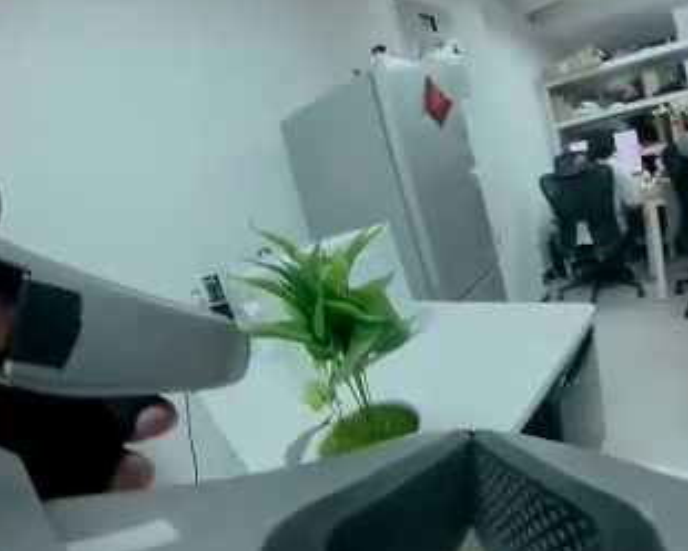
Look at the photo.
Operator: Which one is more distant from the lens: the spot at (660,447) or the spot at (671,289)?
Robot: Probably the spot at (671,289).
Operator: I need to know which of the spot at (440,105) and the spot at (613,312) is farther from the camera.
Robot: the spot at (613,312)
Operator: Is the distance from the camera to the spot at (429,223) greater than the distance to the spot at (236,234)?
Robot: no
